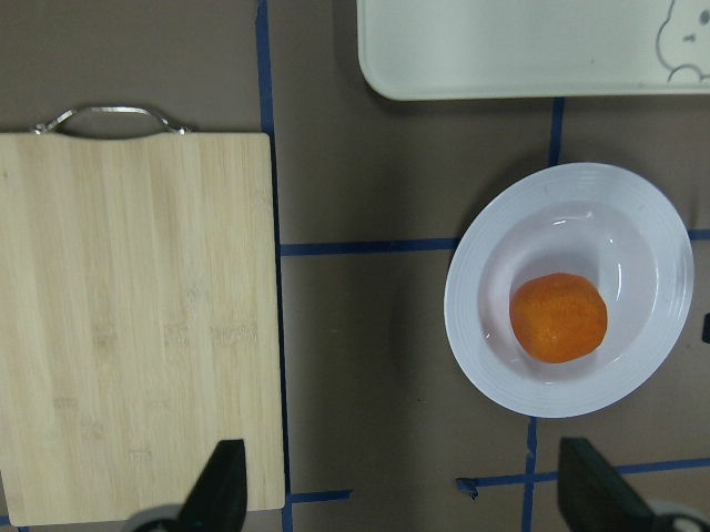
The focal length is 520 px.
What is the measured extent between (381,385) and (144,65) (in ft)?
1.072

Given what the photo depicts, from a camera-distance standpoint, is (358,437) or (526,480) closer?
(358,437)

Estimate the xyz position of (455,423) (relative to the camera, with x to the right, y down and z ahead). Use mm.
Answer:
(87, 153, 497)

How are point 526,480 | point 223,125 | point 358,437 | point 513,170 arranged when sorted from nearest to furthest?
point 223,125 → point 513,170 → point 358,437 → point 526,480

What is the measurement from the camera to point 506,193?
1.375 feet

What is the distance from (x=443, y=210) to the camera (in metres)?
0.439

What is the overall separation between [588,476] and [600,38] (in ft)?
1.273

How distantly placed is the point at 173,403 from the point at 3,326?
146 millimetres

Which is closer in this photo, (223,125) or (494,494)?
(223,125)

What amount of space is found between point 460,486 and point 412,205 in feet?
0.928

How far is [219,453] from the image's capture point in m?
0.134

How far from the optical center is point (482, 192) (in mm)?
437

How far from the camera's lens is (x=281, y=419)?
1.506 feet

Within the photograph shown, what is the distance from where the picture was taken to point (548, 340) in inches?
16.67

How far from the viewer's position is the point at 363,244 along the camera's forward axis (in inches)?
17.28

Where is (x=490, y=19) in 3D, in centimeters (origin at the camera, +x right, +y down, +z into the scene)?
(9.7, -18.7, 39.6)

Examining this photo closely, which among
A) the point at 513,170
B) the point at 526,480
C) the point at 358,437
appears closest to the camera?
the point at 513,170

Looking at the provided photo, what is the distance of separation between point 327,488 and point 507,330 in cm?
22.9

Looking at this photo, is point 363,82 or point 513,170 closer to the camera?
point 363,82

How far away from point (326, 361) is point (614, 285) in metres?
0.268

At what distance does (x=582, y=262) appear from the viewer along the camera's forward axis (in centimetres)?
46.4

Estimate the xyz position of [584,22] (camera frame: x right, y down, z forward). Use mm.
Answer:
(171, -189, 403)

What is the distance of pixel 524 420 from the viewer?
50.3 cm
